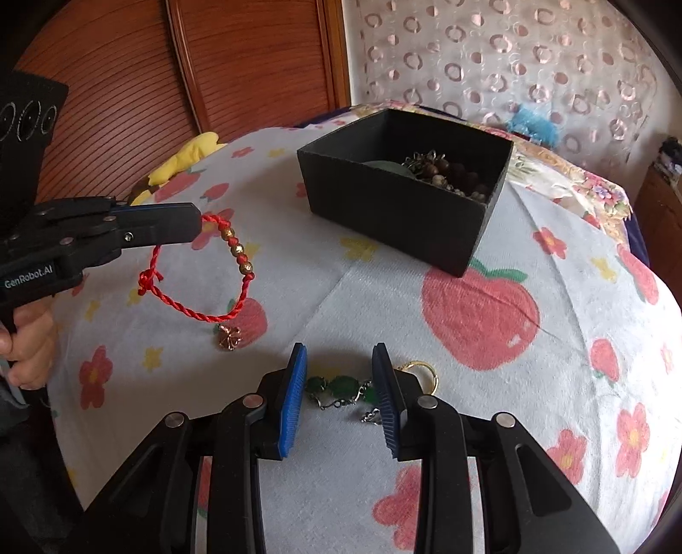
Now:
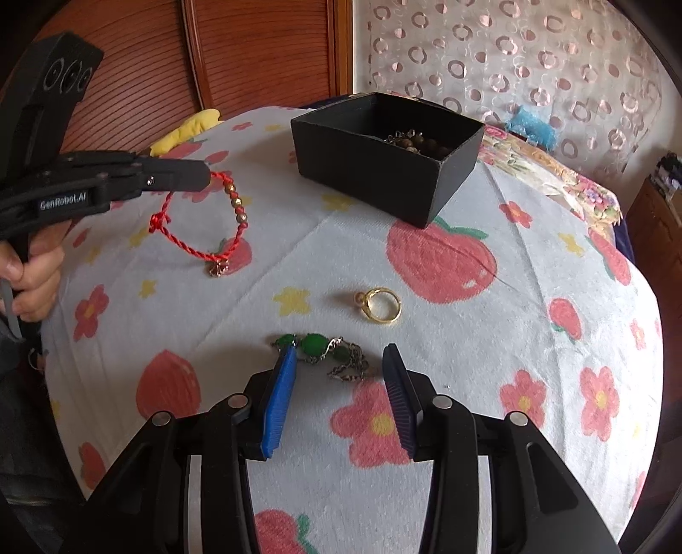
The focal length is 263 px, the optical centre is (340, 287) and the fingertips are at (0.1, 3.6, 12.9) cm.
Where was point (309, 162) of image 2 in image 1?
[322, 200]
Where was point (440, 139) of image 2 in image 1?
[468, 163]
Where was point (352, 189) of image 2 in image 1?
[375, 231]
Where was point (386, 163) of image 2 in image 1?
[417, 205]
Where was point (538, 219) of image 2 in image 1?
[572, 245]
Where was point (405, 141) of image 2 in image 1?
[427, 166]
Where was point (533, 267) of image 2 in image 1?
[574, 307]
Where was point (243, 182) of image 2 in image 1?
[247, 224]
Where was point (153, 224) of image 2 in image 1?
[143, 285]
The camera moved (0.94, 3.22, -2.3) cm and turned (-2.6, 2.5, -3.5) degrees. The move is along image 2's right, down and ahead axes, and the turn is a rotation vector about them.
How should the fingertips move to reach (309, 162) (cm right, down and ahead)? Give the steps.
In image 1: (322, 200)
Lens distortion: too large to triangulate
Depth by eye ~ 20.1 cm
Right of the camera ~ -2.6 cm
Down from the camera ~ -10.5 cm
From the fingertips = (right, down, depth) - fingertips = (-2.6, -10.5, 20.1) - (0.1, 3.6, 12.9) = (-2.7, -14.1, 7.2) cm
Would the fingertips close on that exact spot? no
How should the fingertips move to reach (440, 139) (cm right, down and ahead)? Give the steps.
In image 1: (468, 163)
Lens distortion: too large to triangulate
Depth by eye ~ 21.7 cm
Right of the camera ~ 10.0 cm
Down from the camera ~ -14.7 cm
From the fingertips = (right, down, depth) - fingertips = (10.0, -14.7, 21.7) - (0.1, 3.6, 12.9) = (9.9, -18.3, 8.8) cm
Would the fingertips close on that exact spot? no
